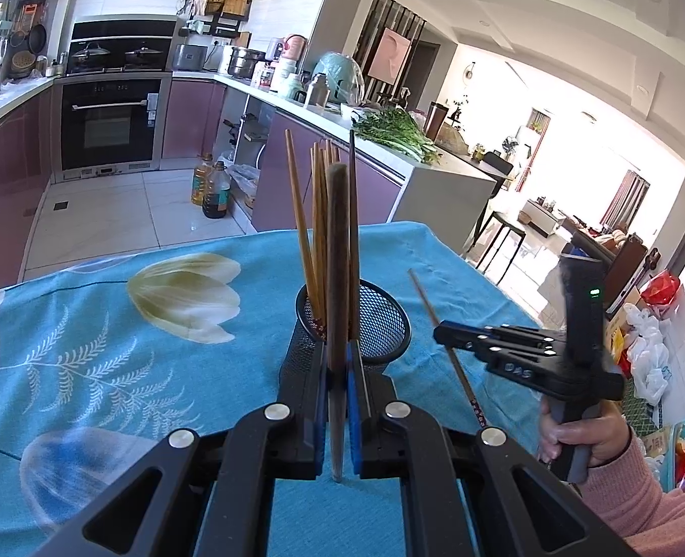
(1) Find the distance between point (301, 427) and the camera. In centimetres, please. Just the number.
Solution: 7.7
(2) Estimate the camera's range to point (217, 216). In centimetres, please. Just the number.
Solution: 175.9
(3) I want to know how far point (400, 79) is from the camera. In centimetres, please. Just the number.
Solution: 348.7
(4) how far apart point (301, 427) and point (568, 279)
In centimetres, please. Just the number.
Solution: 20.6
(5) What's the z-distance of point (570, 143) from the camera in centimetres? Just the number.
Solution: 407.3
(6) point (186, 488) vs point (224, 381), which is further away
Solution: point (224, 381)
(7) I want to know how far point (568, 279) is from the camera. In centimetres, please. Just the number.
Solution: 18.1
